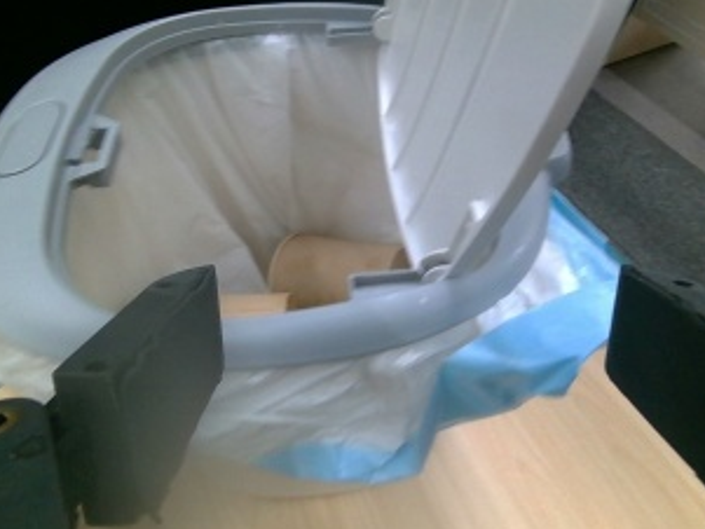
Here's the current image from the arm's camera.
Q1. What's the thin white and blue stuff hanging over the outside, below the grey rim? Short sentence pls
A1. It looks like a plastic bin liner.

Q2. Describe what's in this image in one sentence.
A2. A gripper is positioned over a small lidded bin with its lid open, lined with a white and blue plastic bag, with some brown items inside, on a light wood surface.

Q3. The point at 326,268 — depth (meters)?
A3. approx. 0.330 metres

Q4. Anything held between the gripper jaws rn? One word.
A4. Nothing

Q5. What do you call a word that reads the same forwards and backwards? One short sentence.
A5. It's called a palindrome.

